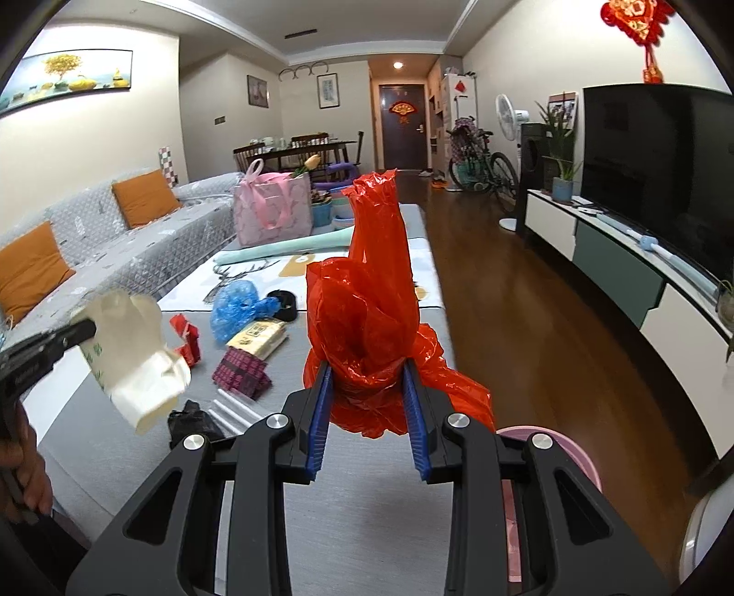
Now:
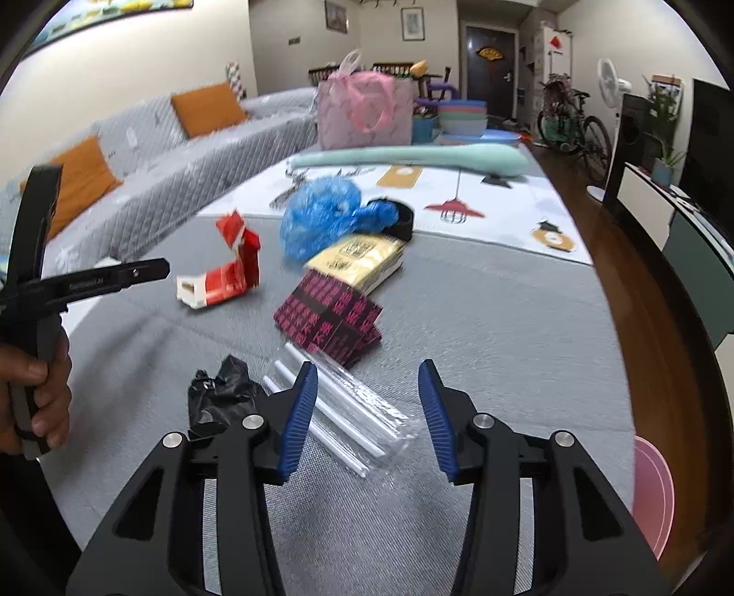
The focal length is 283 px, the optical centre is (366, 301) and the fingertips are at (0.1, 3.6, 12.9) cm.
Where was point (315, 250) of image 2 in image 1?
[232, 334]
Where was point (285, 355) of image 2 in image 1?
[219, 397]
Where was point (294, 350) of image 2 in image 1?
[224, 393]
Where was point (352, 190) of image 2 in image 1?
[252, 289]
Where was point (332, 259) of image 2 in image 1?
[241, 339]
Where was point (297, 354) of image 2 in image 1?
[226, 394]
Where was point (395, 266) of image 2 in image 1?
[282, 337]
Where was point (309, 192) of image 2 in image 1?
[225, 295]
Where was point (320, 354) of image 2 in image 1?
[237, 393]
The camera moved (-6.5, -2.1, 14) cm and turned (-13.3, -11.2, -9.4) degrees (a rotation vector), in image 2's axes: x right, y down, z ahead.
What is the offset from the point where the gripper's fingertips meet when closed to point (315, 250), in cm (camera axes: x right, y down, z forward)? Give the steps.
Match in image 1: (232, 334)
Lens distortion: too large to triangulate
Depth by eye ≈ 24.9 cm
Right of the camera ≈ -4.6 cm
Down from the camera ≈ -4.6 cm
From the fingertips = (right, down, depth) - fingertips = (-4.6, -4.6, 24.9) - (0.1, 3.6, 12.9) = (-4.7, -8.2, 12.0) cm
Between the fingers? no
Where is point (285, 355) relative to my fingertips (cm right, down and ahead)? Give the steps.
Match in image 1: (219, 397)
Lens distortion: too large to triangulate
Depth by eye ≈ 18.3 cm
Right of the camera ≈ -5.5 cm
Down from the camera ≈ 3.7 cm
From the fingertips = (right, down, depth) - fingertips = (-5.5, 3.7, 18.3) - (0.1, 3.6, 12.9) = (-5.6, 0.1, 5.4) cm
Between the fingers? no
